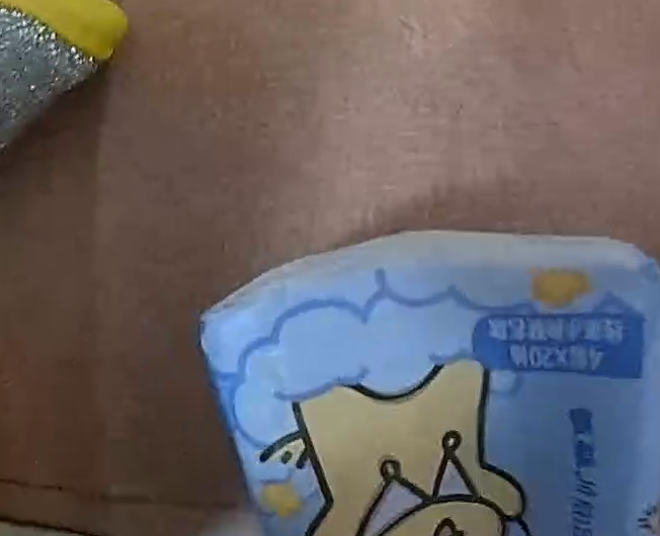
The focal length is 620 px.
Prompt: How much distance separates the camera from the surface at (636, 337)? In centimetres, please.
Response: 7.4 cm.

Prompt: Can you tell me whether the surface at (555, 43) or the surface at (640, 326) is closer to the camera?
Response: The surface at (640, 326).

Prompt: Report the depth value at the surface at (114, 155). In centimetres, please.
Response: 14.3 cm.

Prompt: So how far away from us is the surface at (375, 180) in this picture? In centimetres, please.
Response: 12.9 cm.

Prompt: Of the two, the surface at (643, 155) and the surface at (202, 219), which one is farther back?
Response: The surface at (202, 219).

